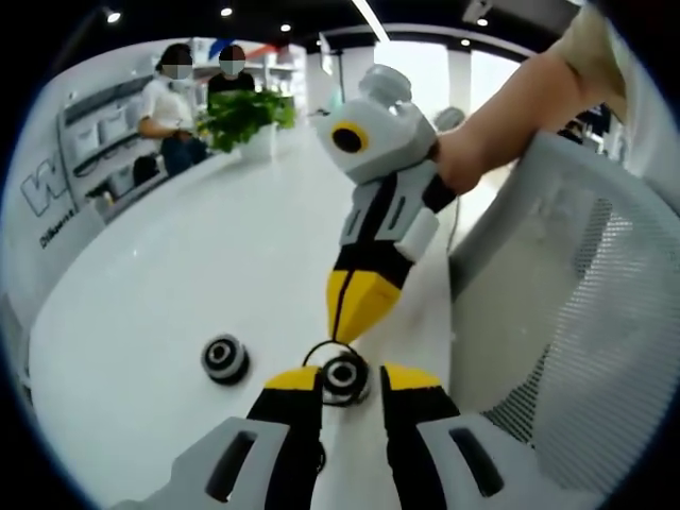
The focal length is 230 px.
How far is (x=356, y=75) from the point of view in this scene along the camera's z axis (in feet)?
12.495

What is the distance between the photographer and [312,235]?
1.010ft

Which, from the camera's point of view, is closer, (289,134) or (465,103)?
(289,134)

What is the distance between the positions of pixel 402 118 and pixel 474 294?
4.339ft

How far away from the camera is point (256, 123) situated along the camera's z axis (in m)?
0.598

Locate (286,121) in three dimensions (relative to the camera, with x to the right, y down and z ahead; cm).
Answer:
(-21.2, -48.1, 65.1)

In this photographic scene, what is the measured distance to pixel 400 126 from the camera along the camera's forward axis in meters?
0.123

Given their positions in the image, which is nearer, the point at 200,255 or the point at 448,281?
the point at 448,281

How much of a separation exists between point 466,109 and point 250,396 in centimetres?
562.9

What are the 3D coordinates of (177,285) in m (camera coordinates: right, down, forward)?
(-0.232, 0.032, 0.245)

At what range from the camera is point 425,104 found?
3.878 metres

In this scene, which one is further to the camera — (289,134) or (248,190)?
(289,134)

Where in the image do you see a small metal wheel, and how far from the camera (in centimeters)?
[345,374], 14.0 centimeters

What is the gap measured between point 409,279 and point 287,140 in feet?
3.558

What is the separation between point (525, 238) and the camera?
1.585m

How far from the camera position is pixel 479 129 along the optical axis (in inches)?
6.30

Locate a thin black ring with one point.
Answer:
(317,352)

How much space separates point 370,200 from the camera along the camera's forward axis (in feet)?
0.571

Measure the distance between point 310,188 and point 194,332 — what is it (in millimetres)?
350
